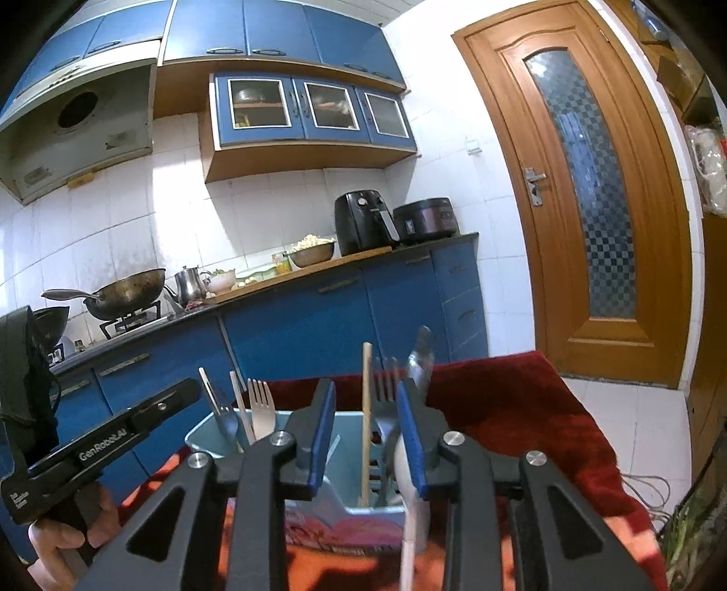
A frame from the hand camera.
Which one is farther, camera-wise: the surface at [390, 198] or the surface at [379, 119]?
surface at [390, 198]
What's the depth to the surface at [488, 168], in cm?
113.5
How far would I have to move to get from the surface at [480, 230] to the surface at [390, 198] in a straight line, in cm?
62.9
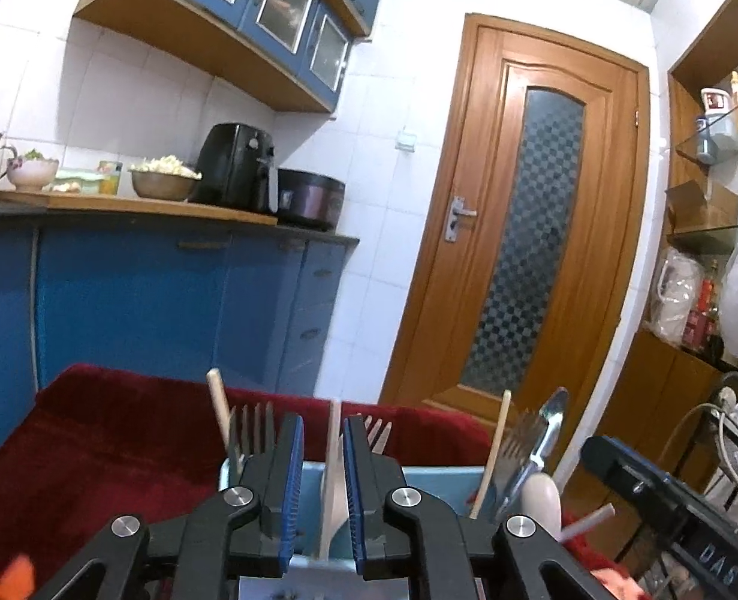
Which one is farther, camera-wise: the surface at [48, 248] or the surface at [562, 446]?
surface at [562, 446]
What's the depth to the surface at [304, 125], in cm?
152.6
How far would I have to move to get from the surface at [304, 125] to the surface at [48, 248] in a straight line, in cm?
136.6
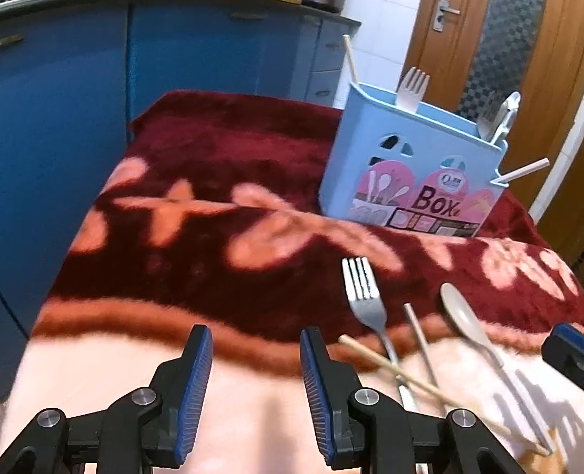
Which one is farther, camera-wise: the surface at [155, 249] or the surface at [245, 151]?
surface at [245, 151]
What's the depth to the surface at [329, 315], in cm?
20.3
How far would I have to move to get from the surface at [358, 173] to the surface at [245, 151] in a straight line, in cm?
14.1
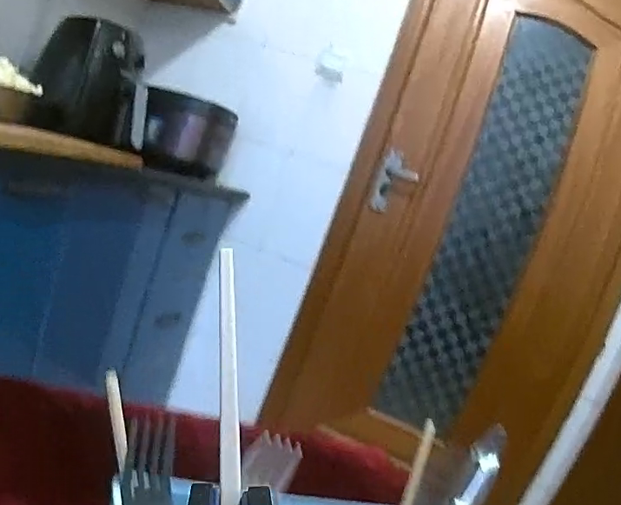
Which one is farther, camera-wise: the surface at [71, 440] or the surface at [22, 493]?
surface at [71, 440]
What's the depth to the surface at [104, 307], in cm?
103.7
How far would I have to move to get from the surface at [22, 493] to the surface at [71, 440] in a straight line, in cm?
8.7
